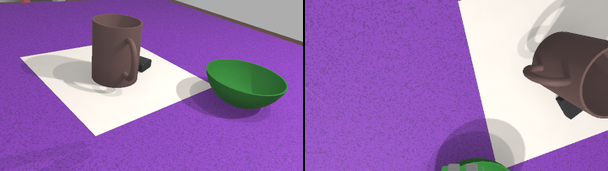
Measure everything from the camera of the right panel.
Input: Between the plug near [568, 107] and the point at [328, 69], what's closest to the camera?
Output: The point at [328, 69], by the look of it.
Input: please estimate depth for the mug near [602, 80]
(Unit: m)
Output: I'd estimate 0.357 m.
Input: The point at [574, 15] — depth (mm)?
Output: Around 374 mm.
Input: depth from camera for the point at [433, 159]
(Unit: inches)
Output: Approximately 15.6 in.
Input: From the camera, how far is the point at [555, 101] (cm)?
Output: The point at [555, 101] sits about 41.2 cm away.
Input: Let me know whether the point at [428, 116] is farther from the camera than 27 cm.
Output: yes
